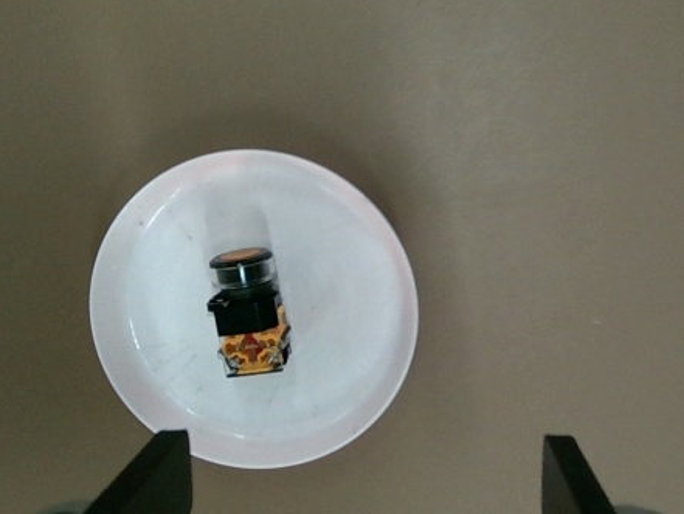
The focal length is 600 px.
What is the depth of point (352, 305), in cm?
35.2
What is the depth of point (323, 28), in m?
0.337
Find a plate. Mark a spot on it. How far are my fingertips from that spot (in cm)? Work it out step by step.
Where the fingertips would meet: pixel (372, 449), depth ~ 16.4 cm
Plate: pixel (343, 270), depth ~ 35.0 cm
Forward = object depth - fingertip depth = 35.0 - 16.4 = 18.6 cm
Right of the fingertips ~ -2.9 cm
Down from the fingertips ~ -3.6 cm
Straight-line distance = sqrt(forward**2 + right**2 + down**2) = sqrt(18.6**2 + (-2.9)**2 + (-3.6)**2) = 19.2 cm
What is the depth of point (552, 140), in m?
0.346
